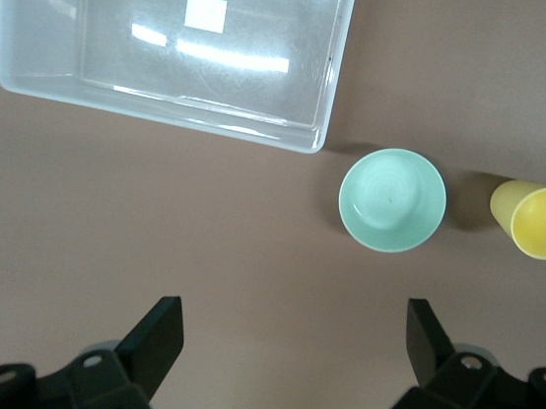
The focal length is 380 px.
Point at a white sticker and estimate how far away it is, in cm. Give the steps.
Location: (204, 10)
Endpoints: (186, 9), (225, 17)
Span in the image = sqrt((225 - 186)^2 + (17 - 9)^2) = 40 px
Real span: about 4.6 cm
Distance from the camera = focal length * real span / span in the image = 380 * 4.6 / 40 = 43.7 cm
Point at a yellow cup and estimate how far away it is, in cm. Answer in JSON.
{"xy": [544, 219], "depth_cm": 43.6}
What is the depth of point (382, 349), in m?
0.52
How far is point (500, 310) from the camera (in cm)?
49.7
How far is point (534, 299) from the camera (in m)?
0.49
